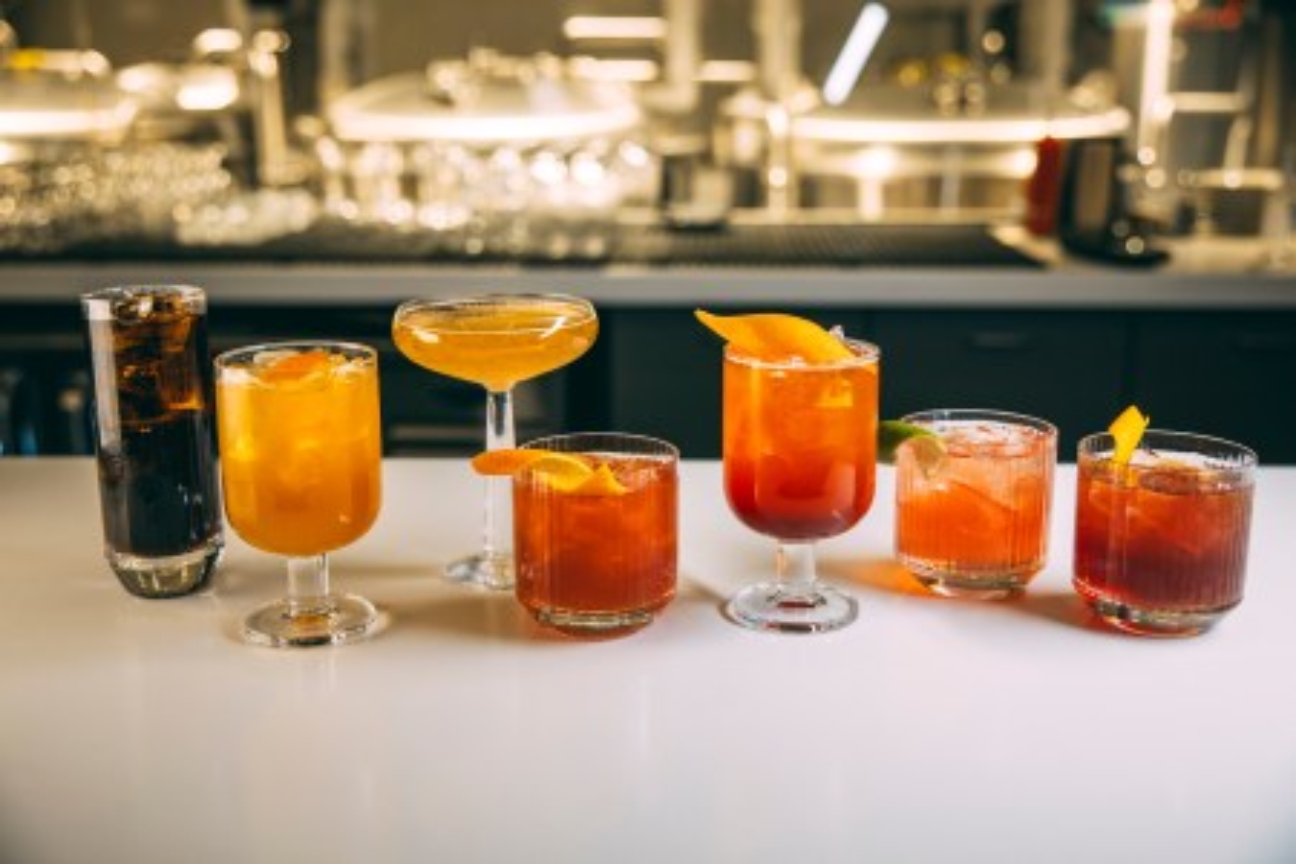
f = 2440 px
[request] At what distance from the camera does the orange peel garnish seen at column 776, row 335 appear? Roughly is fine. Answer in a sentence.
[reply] That's 1.15 m.
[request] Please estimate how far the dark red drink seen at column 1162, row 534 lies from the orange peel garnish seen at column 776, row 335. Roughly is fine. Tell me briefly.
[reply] Somewhere around 0.20 m.
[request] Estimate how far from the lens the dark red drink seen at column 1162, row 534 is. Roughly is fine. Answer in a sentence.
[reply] The camera is 1.12 m from the dark red drink seen at column 1162, row 534.
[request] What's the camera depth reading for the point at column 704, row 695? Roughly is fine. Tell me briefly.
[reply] Estimated at 1.06 m.
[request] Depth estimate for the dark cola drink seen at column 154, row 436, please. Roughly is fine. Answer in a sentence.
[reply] The dark cola drink seen at column 154, row 436 sits about 1.17 m away.
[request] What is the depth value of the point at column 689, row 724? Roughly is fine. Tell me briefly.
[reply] 1.04 m, roughly.
